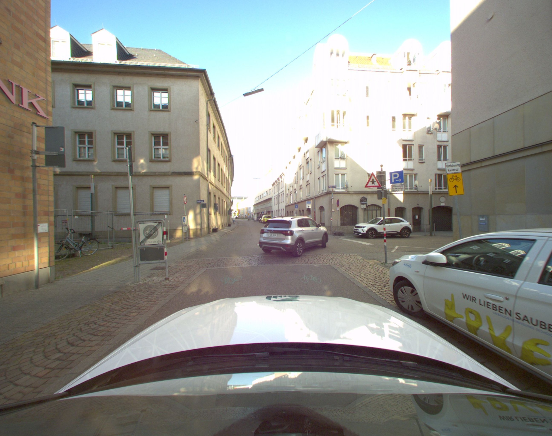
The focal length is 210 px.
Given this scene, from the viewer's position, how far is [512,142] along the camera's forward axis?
15.7 feet

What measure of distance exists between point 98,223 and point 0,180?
1452cm

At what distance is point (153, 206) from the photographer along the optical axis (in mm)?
16625

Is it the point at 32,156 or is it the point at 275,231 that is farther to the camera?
the point at 275,231

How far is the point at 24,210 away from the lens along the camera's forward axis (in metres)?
4.64

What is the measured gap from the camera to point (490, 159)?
527 cm

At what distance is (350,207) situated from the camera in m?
22.4

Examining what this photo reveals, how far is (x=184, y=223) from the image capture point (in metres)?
14.2

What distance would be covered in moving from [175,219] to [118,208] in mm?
4530

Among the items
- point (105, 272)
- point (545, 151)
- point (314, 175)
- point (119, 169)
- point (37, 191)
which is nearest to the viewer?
point (545, 151)

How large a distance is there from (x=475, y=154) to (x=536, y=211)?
2.05 m

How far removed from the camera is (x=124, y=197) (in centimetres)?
1641

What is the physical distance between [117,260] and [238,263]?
4.87 meters

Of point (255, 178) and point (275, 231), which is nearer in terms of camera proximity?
point (275, 231)

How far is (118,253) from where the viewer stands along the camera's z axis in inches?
372

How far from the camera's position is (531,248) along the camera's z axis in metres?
1.93

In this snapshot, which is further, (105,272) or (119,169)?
(119,169)

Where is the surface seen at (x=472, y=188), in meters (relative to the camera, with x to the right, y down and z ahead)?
(5.39, -0.78, 5.78)

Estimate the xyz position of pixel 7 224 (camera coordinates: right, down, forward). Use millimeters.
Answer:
(-5715, 154, 4340)

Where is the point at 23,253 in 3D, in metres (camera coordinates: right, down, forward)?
(-5.72, 0.80, 4.61)

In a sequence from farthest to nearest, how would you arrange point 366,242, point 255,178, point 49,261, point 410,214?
point 255,178, point 410,214, point 366,242, point 49,261

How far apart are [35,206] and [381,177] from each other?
20.3 metres

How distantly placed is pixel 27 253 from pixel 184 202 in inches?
393
